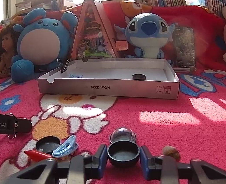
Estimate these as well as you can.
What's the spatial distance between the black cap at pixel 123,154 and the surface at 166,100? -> 18.5 cm.
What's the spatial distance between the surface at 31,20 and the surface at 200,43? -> 62.3 cm.
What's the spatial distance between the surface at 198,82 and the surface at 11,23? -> 72.0 cm.
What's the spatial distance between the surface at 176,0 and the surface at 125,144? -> 66.1 cm.
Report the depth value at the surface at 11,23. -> 55.1 cm.
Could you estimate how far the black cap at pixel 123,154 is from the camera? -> 14.4 cm.
